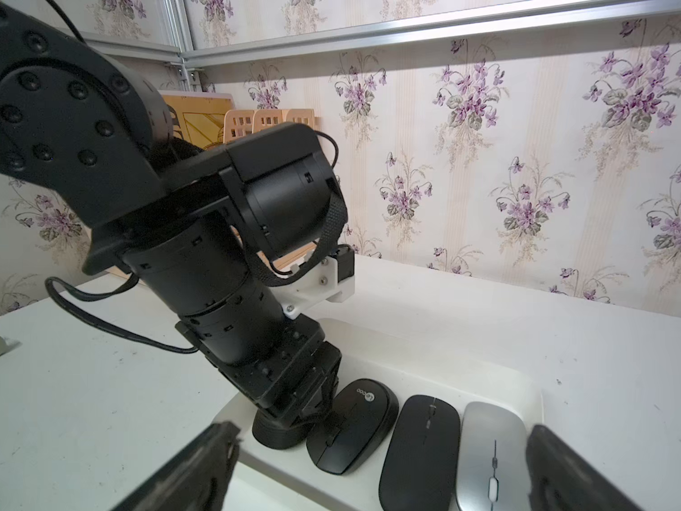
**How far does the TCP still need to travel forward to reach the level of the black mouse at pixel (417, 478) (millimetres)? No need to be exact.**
roughly 87 millimeters

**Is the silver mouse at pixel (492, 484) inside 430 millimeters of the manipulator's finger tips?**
yep

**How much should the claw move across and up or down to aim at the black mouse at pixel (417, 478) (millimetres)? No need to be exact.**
right by 37 millimeters, then down by 165 millimeters

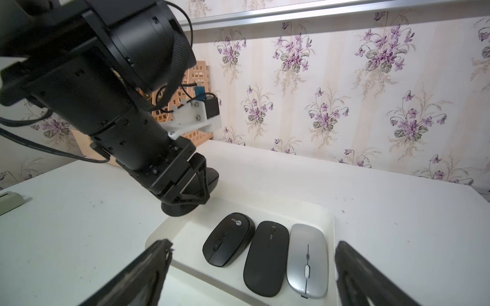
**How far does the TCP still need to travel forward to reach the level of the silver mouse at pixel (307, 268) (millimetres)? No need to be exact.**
roughly 90 millimeters

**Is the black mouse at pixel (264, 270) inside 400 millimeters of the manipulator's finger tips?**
yep

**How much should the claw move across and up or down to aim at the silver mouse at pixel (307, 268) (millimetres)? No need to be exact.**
right by 86 millimeters, then down by 163 millimeters

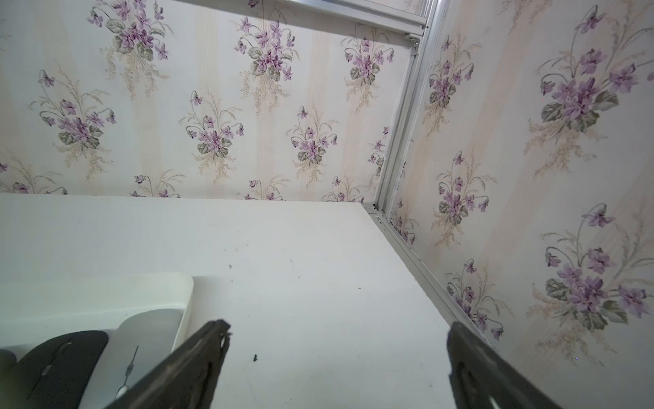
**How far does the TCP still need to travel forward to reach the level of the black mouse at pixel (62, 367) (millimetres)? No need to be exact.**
roughly 51 millimeters

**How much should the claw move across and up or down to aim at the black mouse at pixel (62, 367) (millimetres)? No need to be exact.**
left by 226 millimeters, then down by 113 millimeters

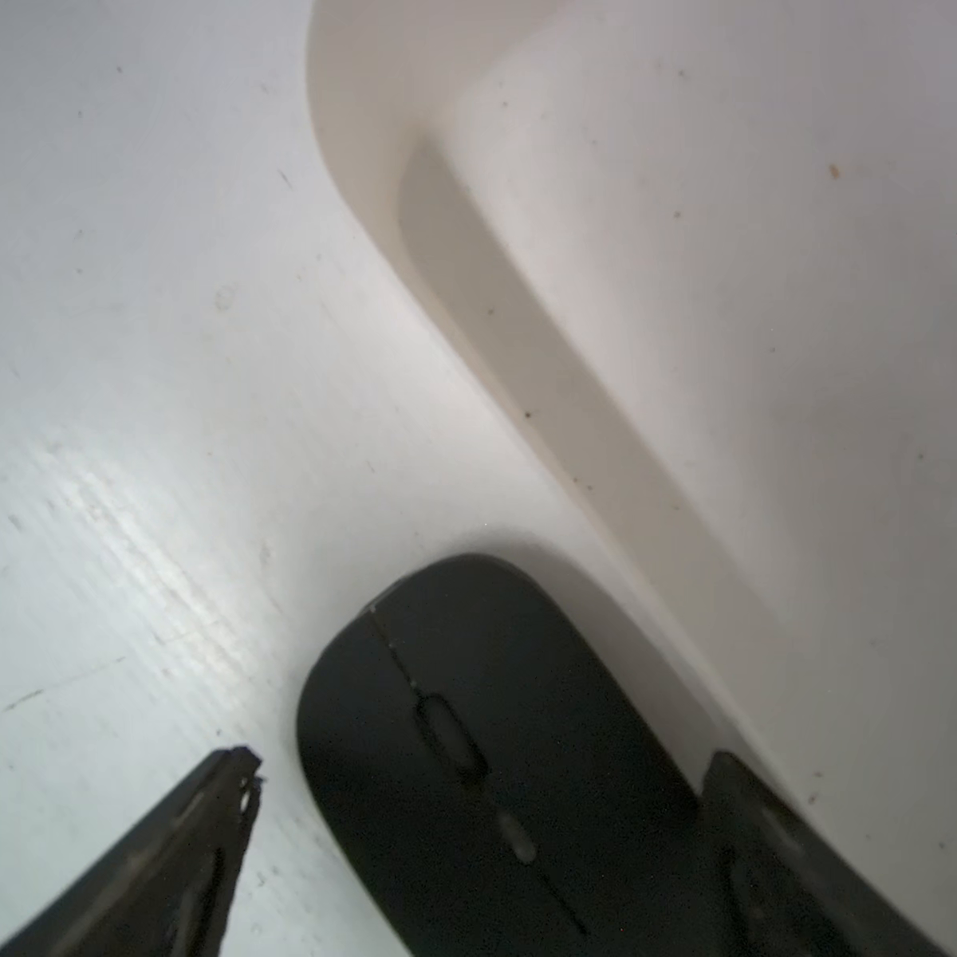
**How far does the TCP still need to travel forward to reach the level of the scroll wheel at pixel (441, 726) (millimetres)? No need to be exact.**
roughly 5 millimeters

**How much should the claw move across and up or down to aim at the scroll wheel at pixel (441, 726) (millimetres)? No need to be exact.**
left by 4 millimeters, then up by 7 millimeters

